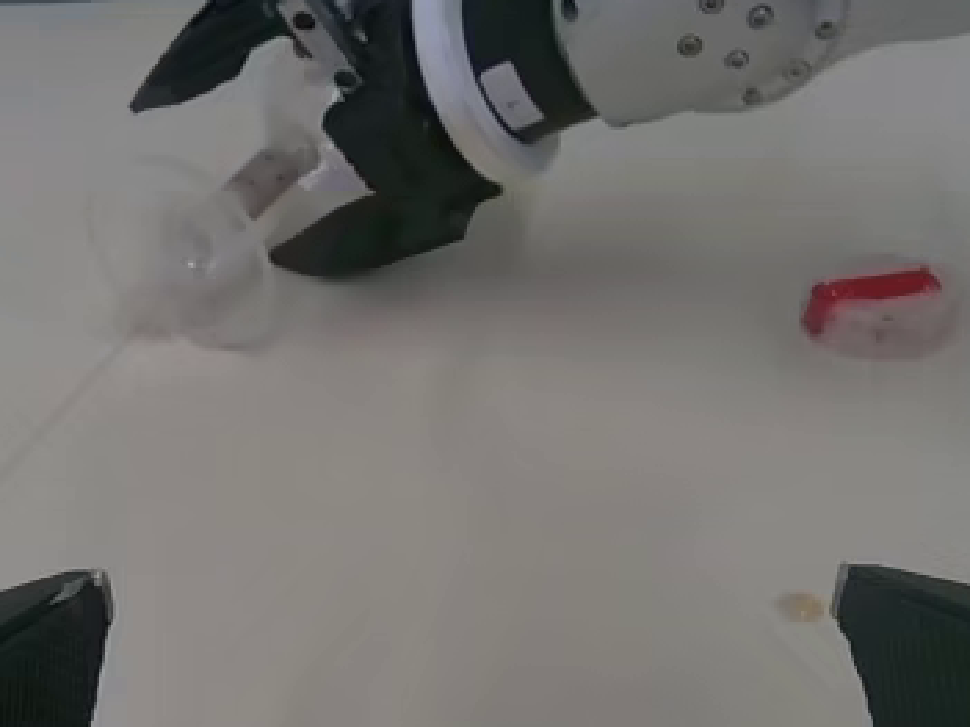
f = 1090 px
object width the red cap = 0.9 inches.
range to the red cap = 11.2 inches.
